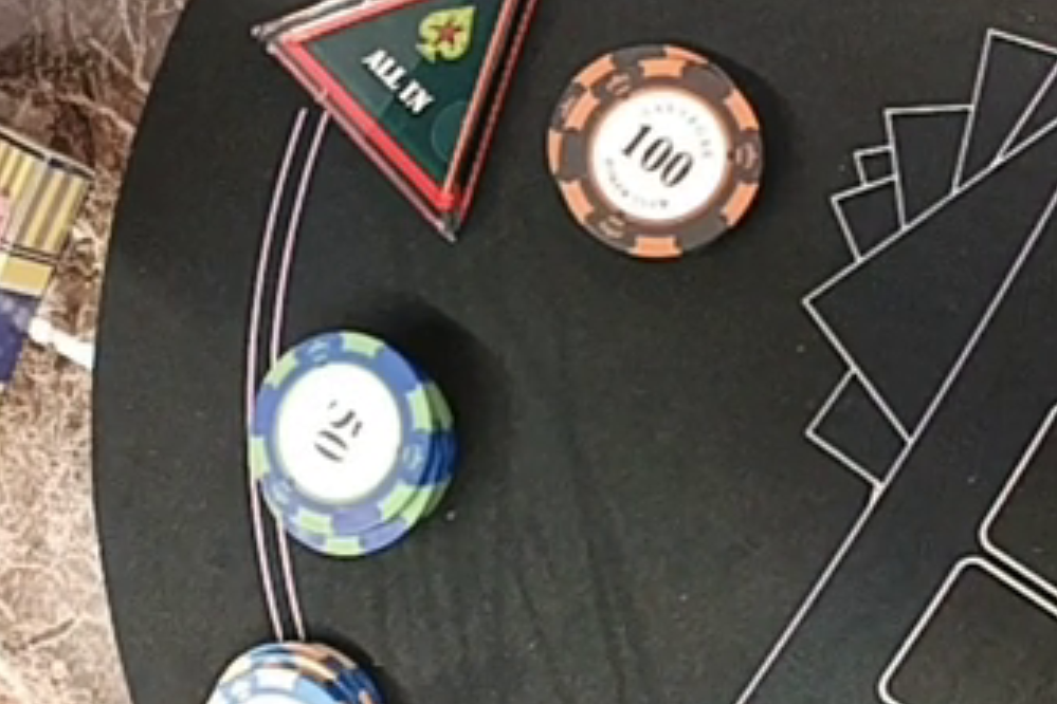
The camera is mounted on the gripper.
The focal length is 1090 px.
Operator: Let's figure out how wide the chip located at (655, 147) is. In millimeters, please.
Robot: 40 mm
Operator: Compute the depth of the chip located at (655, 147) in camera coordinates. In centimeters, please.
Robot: 20.5 cm
